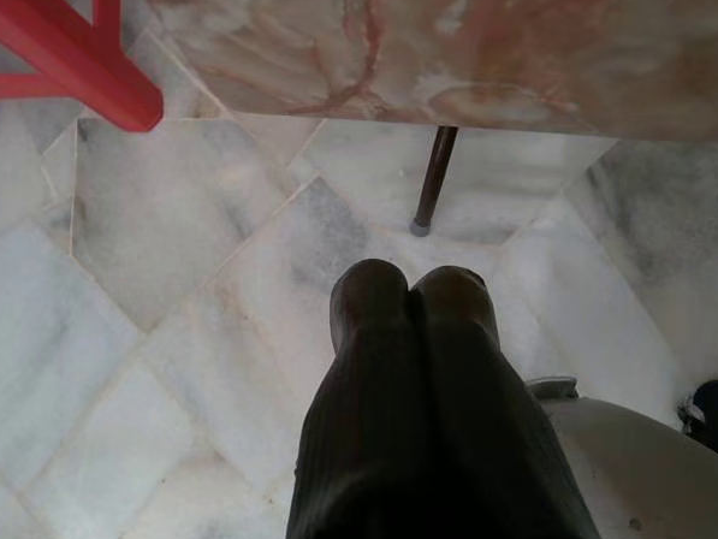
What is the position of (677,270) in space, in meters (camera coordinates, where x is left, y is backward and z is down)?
(-0.416, -0.615, 0.001)

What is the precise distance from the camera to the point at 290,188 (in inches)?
26.80

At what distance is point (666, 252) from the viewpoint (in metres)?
0.619

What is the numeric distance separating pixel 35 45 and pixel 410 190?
1.505 ft

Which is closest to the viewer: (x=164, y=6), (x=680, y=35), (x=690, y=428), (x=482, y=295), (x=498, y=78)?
(x=482, y=295)

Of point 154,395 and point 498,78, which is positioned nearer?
point 498,78

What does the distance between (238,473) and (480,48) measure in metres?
0.600

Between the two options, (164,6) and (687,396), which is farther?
(687,396)

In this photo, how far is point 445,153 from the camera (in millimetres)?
516

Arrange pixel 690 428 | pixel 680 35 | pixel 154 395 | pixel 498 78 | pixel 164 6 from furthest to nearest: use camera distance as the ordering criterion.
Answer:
pixel 154 395
pixel 690 428
pixel 498 78
pixel 164 6
pixel 680 35

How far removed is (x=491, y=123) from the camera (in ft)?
1.280

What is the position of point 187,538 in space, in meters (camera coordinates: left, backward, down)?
(0.236, -0.660, 0.369)

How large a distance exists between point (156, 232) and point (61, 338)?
0.209m

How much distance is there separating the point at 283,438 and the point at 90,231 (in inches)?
16.17

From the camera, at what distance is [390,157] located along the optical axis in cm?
66.8

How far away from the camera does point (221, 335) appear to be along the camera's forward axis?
2.219 ft

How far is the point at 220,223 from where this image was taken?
689mm

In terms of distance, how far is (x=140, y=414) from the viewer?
26.86 inches

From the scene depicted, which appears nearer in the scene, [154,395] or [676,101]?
[676,101]

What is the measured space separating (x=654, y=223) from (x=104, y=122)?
2.590ft

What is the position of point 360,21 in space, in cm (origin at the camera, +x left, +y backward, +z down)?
(-0.1, -28.4, -14.6)

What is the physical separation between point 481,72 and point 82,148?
0.638m

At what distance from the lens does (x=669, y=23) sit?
0.837 feet
